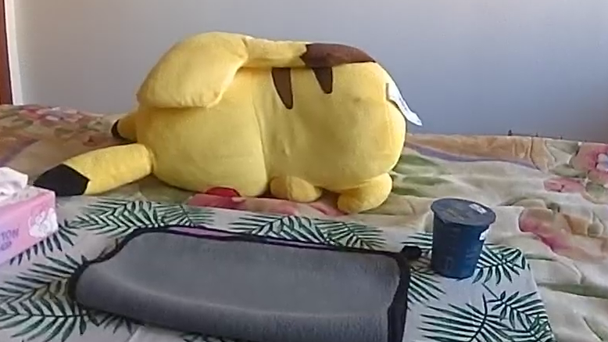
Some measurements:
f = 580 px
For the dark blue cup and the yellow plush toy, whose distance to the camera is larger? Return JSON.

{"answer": "yellow plush toy"}

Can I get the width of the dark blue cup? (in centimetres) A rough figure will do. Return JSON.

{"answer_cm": 5}

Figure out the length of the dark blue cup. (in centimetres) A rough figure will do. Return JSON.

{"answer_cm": 8}

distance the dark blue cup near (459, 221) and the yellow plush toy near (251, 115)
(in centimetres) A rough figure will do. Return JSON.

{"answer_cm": 34}

